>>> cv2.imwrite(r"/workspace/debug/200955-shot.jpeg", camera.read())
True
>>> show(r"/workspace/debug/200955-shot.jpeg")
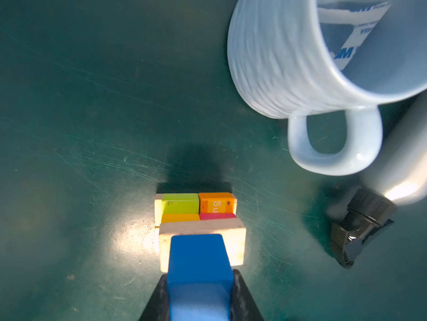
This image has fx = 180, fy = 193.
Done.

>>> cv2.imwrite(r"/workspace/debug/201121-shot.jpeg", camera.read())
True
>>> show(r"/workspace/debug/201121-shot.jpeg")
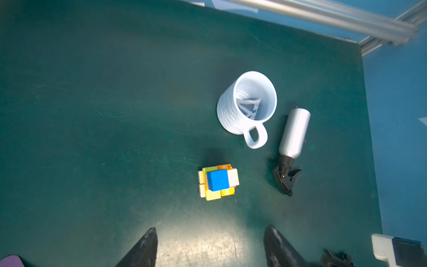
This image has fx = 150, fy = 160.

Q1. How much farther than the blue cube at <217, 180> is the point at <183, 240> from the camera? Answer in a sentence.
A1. With the blue cube at <217, 180> set to zero depth, the point at <183, 240> sits at 60 mm.

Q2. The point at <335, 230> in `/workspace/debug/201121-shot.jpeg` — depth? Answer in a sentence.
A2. The point at <335, 230> in `/workspace/debug/201121-shot.jpeg` has a depth from the camera of 401 mm.

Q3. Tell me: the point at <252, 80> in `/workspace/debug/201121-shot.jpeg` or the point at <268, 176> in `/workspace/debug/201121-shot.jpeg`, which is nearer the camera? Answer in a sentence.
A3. Out of the point at <252, 80> in `/workspace/debug/201121-shot.jpeg` and the point at <268, 176> in `/workspace/debug/201121-shot.jpeg`, closest to the camera is the point at <252, 80> in `/workspace/debug/201121-shot.jpeg`.

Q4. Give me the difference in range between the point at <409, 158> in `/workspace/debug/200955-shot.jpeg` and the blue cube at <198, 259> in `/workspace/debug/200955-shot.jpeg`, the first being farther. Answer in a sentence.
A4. Subtracting the depth of the blue cube at <198, 259> in `/workspace/debug/200955-shot.jpeg` from that of the point at <409, 158> in `/workspace/debug/200955-shot.jpeg` gives 78 mm.

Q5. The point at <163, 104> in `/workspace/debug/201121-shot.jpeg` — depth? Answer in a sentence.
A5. The depth of the point at <163, 104> in `/workspace/debug/201121-shot.jpeg` is 315 mm.

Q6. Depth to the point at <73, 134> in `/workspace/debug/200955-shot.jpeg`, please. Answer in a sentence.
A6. The point at <73, 134> in `/workspace/debug/200955-shot.jpeg` is at a depth of 138 mm.

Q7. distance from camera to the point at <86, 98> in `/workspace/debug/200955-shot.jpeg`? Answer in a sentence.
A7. Measured from the camera, the point at <86, 98> in `/workspace/debug/200955-shot.jpeg` is 136 mm away.

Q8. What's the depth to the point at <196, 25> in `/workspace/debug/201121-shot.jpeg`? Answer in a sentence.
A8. The distance from the camera to the point at <196, 25> in `/workspace/debug/201121-shot.jpeg` is 348 mm.

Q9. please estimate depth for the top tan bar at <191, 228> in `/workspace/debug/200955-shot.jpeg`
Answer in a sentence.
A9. In camera coordinates, the top tan bar at <191, 228> in `/workspace/debug/200955-shot.jpeg` has a depth of 119 mm.

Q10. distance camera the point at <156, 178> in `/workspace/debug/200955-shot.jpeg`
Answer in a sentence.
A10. The point at <156, 178> in `/workspace/debug/200955-shot.jpeg` appears at a camera distance of 160 mm.

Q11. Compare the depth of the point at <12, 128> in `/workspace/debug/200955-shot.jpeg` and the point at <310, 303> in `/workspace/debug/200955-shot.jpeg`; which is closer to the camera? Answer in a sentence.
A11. For the point at <12, 128> in `/workspace/debug/200955-shot.jpeg` versus the point at <310, 303> in `/workspace/debug/200955-shot.jpeg`, closer to the camera is the point at <12, 128> in `/workspace/debug/200955-shot.jpeg`.

